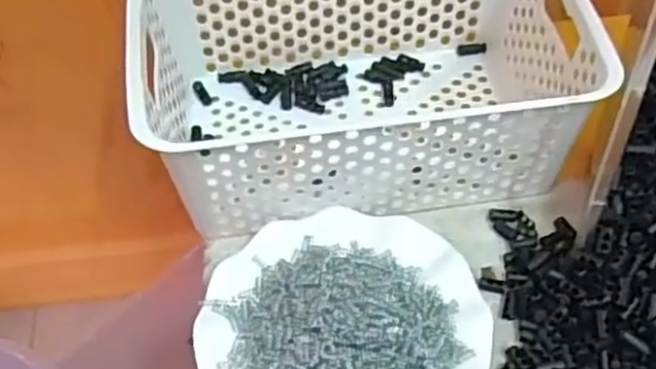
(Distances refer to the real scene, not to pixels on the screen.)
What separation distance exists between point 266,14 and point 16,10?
0.262m

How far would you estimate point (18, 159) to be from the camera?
82.7 cm

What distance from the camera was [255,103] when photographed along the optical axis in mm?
614

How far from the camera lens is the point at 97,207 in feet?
2.939

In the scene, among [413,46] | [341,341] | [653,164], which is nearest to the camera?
[341,341]

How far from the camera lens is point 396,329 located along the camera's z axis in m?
0.427

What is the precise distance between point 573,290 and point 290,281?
0.603 feet

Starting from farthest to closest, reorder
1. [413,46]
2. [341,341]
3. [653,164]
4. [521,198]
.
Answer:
[413,46] > [521,198] > [653,164] > [341,341]

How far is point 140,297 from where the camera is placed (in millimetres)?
991

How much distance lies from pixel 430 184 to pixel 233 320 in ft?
0.543

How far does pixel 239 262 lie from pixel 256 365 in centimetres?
7.7

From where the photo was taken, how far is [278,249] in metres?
0.497

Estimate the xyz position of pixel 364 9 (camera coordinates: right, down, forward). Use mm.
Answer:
(30, -139, 611)

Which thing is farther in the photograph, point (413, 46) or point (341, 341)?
point (413, 46)

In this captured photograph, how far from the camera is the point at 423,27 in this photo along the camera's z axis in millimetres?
630

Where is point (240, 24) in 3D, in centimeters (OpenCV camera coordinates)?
(-7.1, -12.6, 60.6)

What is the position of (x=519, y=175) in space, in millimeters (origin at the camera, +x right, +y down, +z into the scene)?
(137, -5, 516)

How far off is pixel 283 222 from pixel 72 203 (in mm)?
470

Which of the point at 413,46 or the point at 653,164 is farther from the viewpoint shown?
the point at 413,46

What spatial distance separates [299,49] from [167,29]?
0.110m

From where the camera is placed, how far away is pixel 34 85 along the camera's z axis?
76.9 centimetres

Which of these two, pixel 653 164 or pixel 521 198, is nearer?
pixel 653 164

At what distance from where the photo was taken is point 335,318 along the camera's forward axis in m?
0.426
